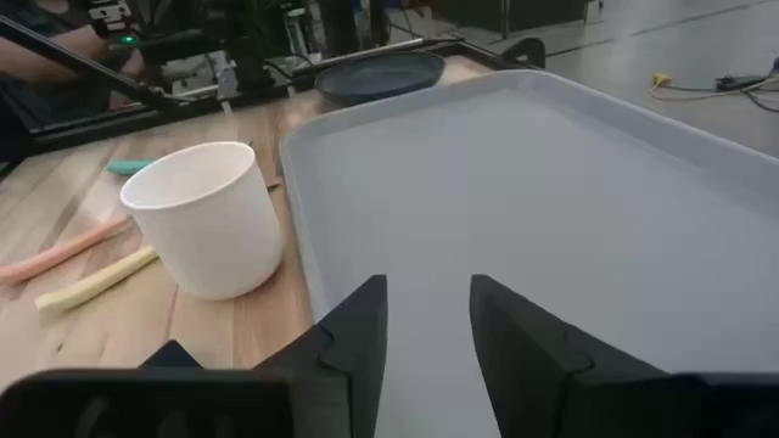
### Which direction, right or left, do you sweep the orange handle to get it farther from the gripper, as the camera sees it?
left

### From the camera's view, does putting your hand on the left side of the white cup and pushing move the white cup toward the orange handle?
no

### If a tool sits on the right side of the white cup in the camera's view and pushes it sideways, will the white cup move away from the gripper?
yes

### If the image is revealed gradually from the bottom up, which of the orange handle or the white cup appears first?
the orange handle

